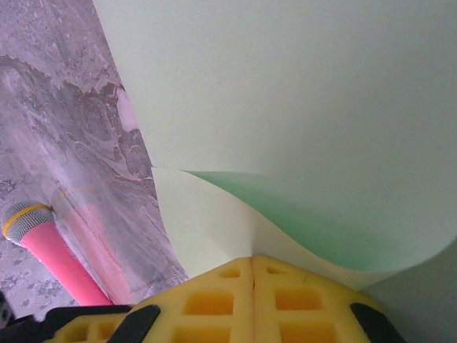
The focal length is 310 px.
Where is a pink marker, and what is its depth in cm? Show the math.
Location: (47, 252)
Endpoints: (11, 207), (99, 286)
Span in the image = sqrt((99 - 11)^2 + (286 - 207)^2) = 118 px
Real span: about 14.1 cm
Depth = focal length * real span / span in the image = 310 * 14.1 / 118 = 37.0 cm
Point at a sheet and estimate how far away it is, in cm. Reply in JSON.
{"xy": [315, 83], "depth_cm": 5.7}
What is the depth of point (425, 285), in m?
0.056
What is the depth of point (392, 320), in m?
0.065
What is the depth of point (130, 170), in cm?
13.8
